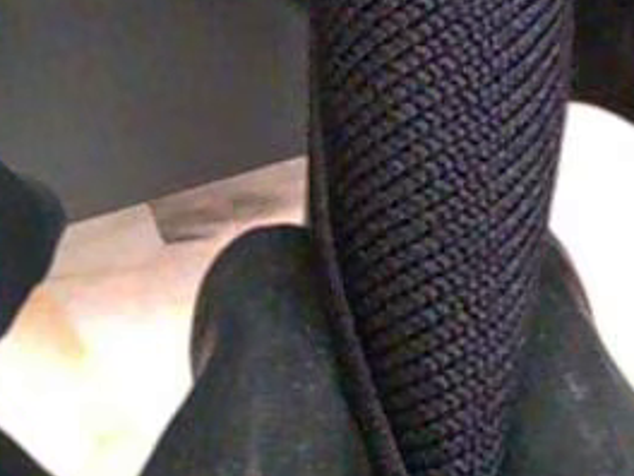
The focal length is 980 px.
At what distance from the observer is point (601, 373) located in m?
0.067

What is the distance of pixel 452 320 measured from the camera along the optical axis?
63mm

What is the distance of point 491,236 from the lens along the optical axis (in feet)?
0.205

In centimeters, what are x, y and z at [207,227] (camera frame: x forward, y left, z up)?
(94.1, 10.5, 1.1)

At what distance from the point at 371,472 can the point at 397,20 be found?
0.029 metres

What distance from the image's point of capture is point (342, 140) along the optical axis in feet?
0.211

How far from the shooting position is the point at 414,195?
6.2 cm

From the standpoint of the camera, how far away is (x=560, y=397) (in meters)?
0.065

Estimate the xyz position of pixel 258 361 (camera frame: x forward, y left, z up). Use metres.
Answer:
(0.067, 0.004, -0.008)

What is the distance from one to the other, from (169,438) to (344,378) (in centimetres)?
1.3

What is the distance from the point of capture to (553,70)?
62 millimetres

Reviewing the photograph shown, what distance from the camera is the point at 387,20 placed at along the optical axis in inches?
2.43

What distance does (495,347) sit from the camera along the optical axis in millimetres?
64

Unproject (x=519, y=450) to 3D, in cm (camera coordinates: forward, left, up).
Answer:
(6.4, -1.3, -1.4)
